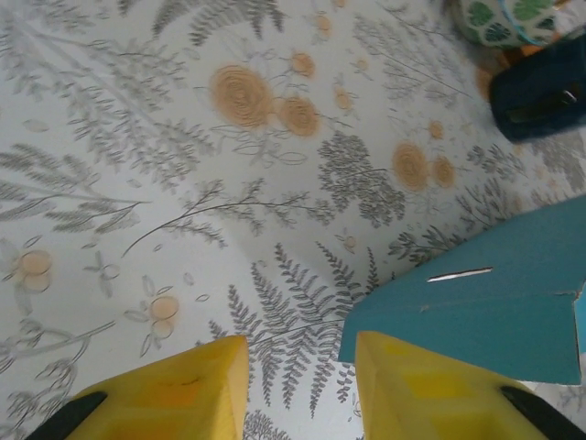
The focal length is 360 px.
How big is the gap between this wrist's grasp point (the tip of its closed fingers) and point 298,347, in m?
0.123

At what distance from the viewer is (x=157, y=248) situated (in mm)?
178

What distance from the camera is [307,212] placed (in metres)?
0.228

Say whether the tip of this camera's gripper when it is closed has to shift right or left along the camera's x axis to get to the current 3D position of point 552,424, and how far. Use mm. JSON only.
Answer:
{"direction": "right", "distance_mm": 37}

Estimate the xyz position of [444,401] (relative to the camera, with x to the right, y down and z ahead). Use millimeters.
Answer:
(25, 30, 59)

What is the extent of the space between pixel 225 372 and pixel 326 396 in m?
0.165

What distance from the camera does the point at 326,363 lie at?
21.8 cm

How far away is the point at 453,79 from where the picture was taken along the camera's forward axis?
342 millimetres

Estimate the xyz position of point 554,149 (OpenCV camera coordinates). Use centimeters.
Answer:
(31.8, -8.7, 43.4)

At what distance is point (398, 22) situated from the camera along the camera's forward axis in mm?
311

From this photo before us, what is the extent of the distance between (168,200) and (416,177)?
0.643ft

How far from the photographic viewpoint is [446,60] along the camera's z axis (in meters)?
0.340

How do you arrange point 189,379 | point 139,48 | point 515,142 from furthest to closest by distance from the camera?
point 515,142
point 139,48
point 189,379

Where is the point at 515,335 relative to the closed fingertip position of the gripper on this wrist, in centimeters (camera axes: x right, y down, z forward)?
(7.5, 0.6, 3.1)

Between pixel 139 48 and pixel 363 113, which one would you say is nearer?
pixel 139 48

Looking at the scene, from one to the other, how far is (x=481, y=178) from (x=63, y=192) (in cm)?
33.6

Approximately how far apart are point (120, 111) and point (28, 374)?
124 millimetres

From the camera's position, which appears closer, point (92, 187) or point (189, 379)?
point (189, 379)

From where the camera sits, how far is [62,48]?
0.170 metres

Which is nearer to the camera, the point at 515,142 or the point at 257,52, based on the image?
the point at 257,52

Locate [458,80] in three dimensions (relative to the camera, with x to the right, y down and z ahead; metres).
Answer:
(0.158, -0.137, 0.346)

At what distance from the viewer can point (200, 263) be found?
18.8 centimetres

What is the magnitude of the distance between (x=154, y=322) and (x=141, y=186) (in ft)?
0.220

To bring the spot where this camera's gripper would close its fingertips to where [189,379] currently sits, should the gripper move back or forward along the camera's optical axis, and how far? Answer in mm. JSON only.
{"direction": "back", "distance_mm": 22}

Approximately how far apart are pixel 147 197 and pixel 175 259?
34mm

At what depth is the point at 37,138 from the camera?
159mm

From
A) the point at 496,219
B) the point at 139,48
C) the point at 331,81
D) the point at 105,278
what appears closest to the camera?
the point at 105,278
